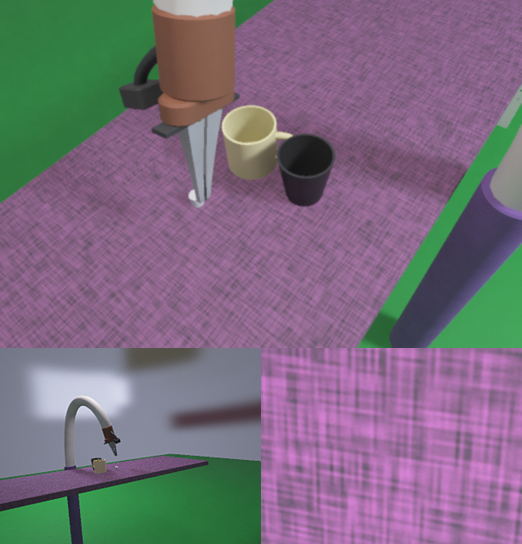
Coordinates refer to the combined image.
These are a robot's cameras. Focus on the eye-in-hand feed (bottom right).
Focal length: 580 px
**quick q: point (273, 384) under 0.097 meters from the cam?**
nope

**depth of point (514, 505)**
The depth is 20.1 centimeters.

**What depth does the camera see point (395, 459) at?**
That's 21.3 centimeters.

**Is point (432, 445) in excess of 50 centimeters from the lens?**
nope

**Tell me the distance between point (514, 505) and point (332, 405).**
Roughly 7.6 centimeters in a straight line.

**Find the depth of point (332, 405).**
Roughly 21.5 centimeters from the viewpoint.

